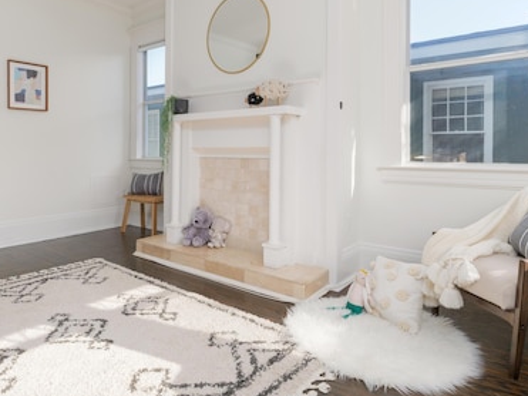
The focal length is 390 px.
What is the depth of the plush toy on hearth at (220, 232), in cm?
349.2
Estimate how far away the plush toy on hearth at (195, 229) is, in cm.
351.6
